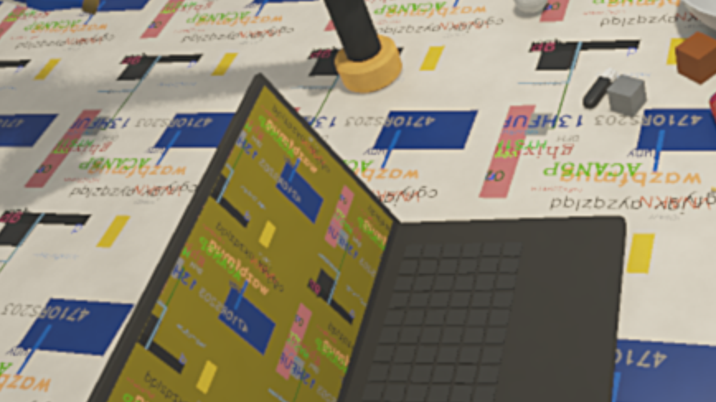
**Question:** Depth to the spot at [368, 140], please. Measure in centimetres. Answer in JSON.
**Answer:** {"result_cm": 103.7}

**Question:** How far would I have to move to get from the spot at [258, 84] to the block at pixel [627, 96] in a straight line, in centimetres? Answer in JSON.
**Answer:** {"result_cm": 36.1}

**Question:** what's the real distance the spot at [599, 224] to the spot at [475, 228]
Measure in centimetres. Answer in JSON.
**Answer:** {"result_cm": 11.6}

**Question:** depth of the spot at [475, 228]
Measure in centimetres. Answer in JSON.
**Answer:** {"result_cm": 87.7}

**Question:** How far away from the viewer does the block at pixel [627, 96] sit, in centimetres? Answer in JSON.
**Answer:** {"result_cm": 91.4}

